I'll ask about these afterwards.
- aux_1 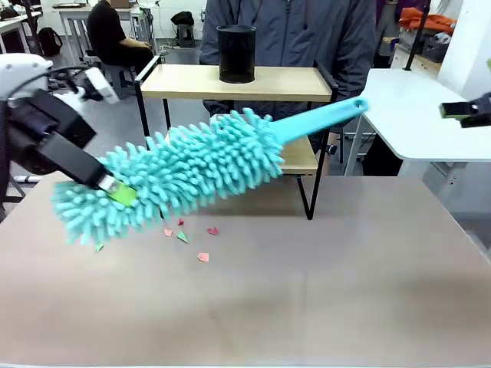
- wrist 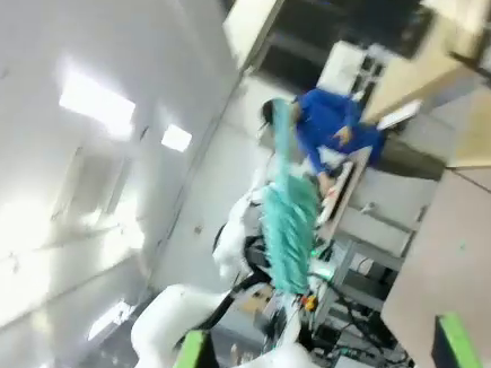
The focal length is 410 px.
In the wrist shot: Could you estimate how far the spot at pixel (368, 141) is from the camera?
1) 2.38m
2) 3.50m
1)
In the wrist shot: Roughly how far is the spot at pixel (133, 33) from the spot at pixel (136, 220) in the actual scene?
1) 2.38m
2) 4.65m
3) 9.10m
1)
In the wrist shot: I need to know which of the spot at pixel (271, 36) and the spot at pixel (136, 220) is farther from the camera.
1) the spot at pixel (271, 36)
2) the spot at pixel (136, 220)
1)
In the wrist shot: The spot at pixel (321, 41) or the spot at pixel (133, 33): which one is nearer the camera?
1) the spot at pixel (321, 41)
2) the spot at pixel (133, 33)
2)
